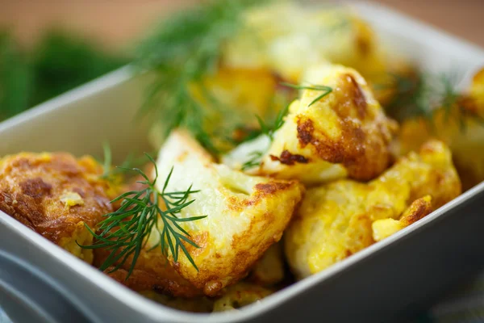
the dill sprig seen at x=143, y=222 depth from viewpoint: 10.1 inches.
direct distance the battered cauliflower seen at x=365, y=206–the dill sprig seen at x=143, y=222: 2.8 inches.
the fried cauliflower floret seen at x=328, y=132 distance from lens: 10.3 inches.
estimated depth of the battered cauliflower seen at x=365, y=206: 10.5 inches.
